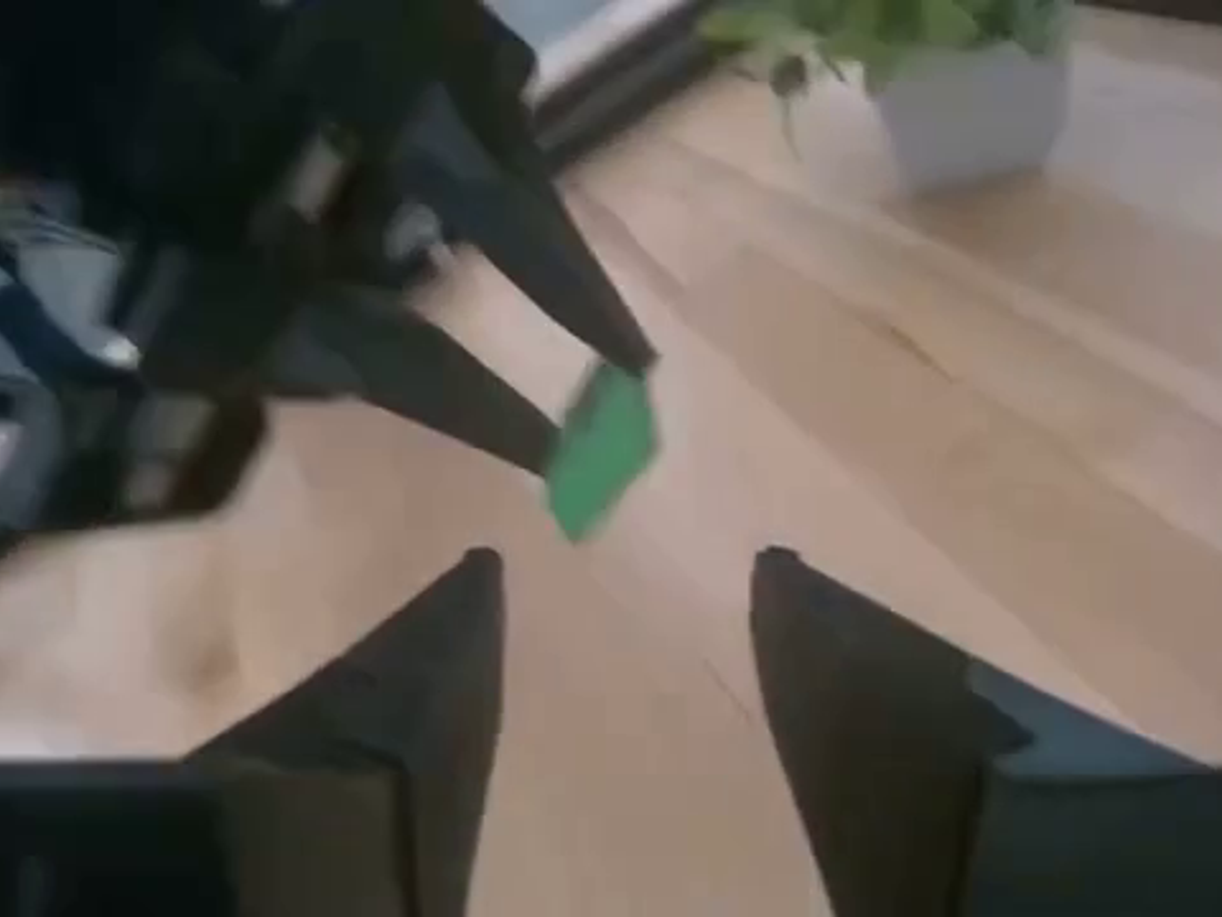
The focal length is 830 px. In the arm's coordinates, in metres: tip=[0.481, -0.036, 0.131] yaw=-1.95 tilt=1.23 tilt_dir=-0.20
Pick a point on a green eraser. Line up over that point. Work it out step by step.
Green eraser: pixel (607, 447)
Spot straight below the gripper: (872, 914)
Gap right in the image ≈ -0.003 m
Gap up in the image ≈ 0.027 m
Image right, in the arm's axes = (cos(yaw), sin(yaw)) = (cos(-1.95), sin(-1.95)) = (-0.370, -0.929)
Image up, in the arm's axes = (-sin(yaw), cos(yaw)) = (0.929, -0.370)
Move = gap right * image right + gap up * image up = -0.003 * (-0.370, -0.929) + 0.027 * (0.929, -0.370) = (0.026, -0.007) m
New position = tip + move = (0.481, -0.036) + (0.026, -0.007) = (0.507, -0.043) m
Distance to move = sqrt(0.026^2 + (-0.007)^2) = 0.027 m
Lined up before the move (within 0.02 m)? 0.027 >= 0.02, so no
